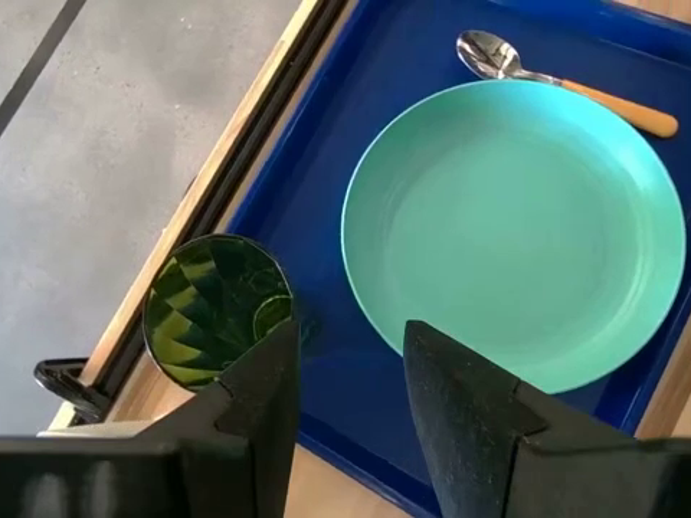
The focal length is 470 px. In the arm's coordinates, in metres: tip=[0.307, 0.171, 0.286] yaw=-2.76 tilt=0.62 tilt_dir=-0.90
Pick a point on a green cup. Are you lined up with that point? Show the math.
Green cup: at (216, 311)
Going straight down, the gripper lands at: (401, 370)
Gap right in the image ≈ -0.126 m
Gap up in the image ≈ 0.041 m
Image right, in the arm's axes = (cos(yaw), sin(yaw)) = (cos(-2.76), sin(-2.76)) = (-0.928, -0.372)
Image up, in the arm's axes = (-sin(yaw), cos(yaw)) = (0.372, -0.928)
Move = gap right × image right + gap up × image up = -0.126 × (-0.928, -0.372) + 0.041 × (0.372, -0.928) = (0.132, 0.009) m
Target = tip + move = (0.307, 0.171) + (0.132, 0.009) = (0.439, 0.180) m
Distance to move = √(0.132² + 0.009²) = 0.132 m
Lined up (within 0.02 m)? 0.132 ≥ 0.02, so no
